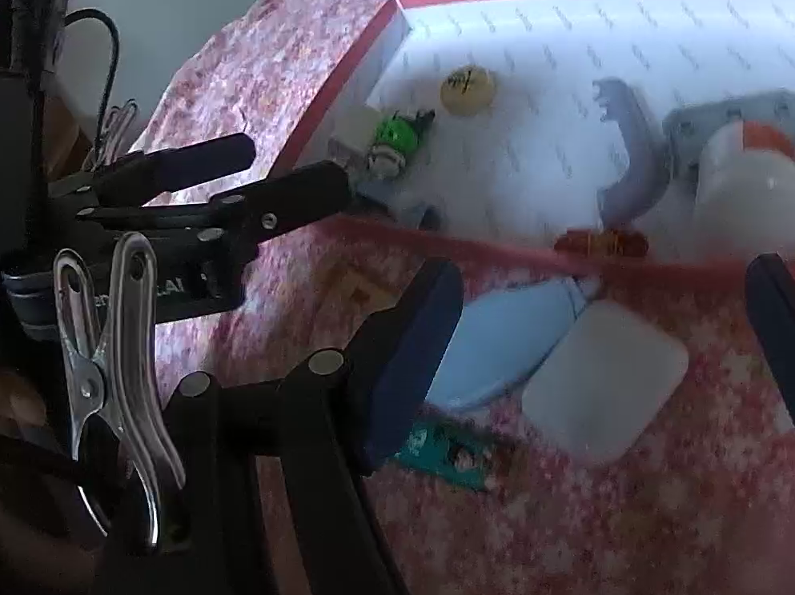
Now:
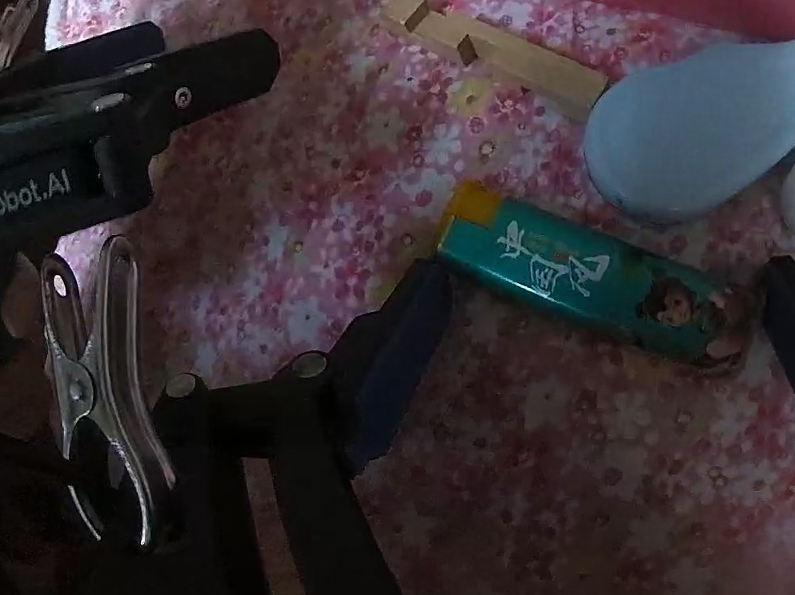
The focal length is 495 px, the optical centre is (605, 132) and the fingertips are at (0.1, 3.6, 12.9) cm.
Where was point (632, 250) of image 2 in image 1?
[441, 427]
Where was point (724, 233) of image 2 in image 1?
[498, 418]
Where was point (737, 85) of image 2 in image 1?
[495, 325]
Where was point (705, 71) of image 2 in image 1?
[477, 314]
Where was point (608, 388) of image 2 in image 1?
[427, 503]
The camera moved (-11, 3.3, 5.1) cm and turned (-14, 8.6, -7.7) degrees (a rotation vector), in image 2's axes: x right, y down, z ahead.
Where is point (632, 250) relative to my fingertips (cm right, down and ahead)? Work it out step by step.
Match in image 1: (441, 427)
Lens distortion: too large to triangulate
Depth ≈ 11.3 cm
Right of the camera = (x - centre x) · depth / focal length = (632 - 605) · 11.3 / 495 = 0.6 cm
Down from the camera = (y - centre y) · depth / focal length = (250 - 132) · 11.3 / 495 = 2.7 cm
From the fingertips = (right, down, depth) - fingertips = (0.6, 2.7, 11.3) - (0.1, 3.6, 12.9) = (0.5, -0.9, -1.6) cm
Would closing now pinch that exact spot? maybe
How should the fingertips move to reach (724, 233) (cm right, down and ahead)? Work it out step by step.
Match in image 1: (498, 418)
Lens distortion: too large to triangulate
Depth ≈ 12.5 cm
Right of the camera = (x - centre x) · depth / focal length = (724 - 605) · 12.5 / 495 = 3.0 cm
Down from the camera = (y - centre y) · depth / focal length = (233 - 132) · 12.5 / 495 = 2.6 cm
From the fingertips = (right, down, depth) - fingertips = (3.0, 2.6, 12.5) - (0.1, 3.6, 12.9) = (2.9, -1.0, -0.4) cm
Would closing now pinch that exact spot? maybe
